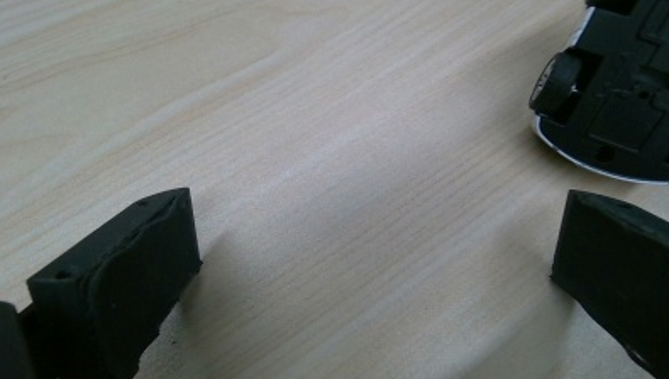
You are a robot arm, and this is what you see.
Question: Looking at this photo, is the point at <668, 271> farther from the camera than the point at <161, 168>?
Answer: No

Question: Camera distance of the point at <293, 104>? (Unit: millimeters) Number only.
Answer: 121

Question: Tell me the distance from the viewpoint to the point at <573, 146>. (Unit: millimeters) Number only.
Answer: 100

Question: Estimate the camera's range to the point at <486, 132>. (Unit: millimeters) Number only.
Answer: 114

